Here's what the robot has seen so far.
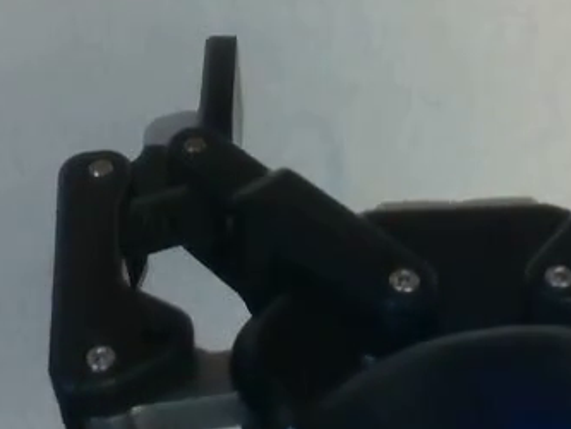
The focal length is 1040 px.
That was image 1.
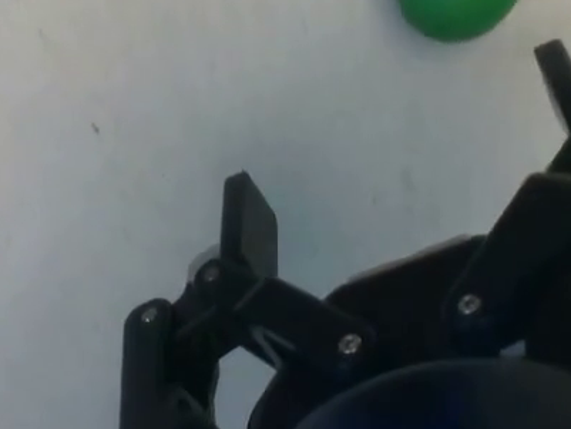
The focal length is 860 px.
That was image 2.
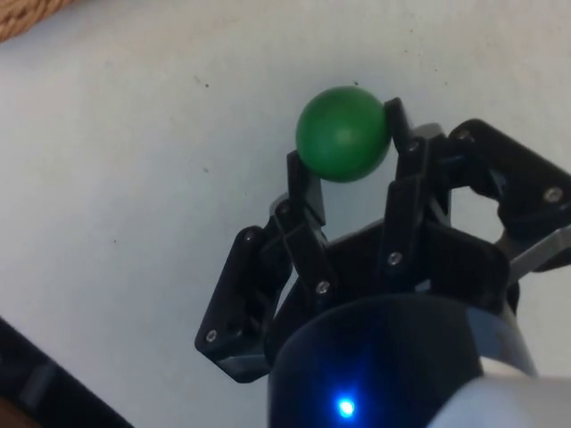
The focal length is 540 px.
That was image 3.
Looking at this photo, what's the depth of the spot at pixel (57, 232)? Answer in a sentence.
In camera coordinates, the spot at pixel (57, 232) has a depth of 458 mm.
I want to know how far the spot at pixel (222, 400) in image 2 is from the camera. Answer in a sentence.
From where the picture was taken, the spot at pixel (222, 400) in image 2 is about 459 mm away.
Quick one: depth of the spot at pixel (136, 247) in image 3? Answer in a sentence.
The range from the camera to the spot at pixel (136, 247) in image 3 is 459 mm.
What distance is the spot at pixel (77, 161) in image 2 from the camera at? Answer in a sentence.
The depth of the spot at pixel (77, 161) in image 2 is 376 mm.
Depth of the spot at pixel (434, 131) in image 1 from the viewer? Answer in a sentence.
The estimated depth of the spot at pixel (434, 131) in image 1 from the camera is 457 mm.
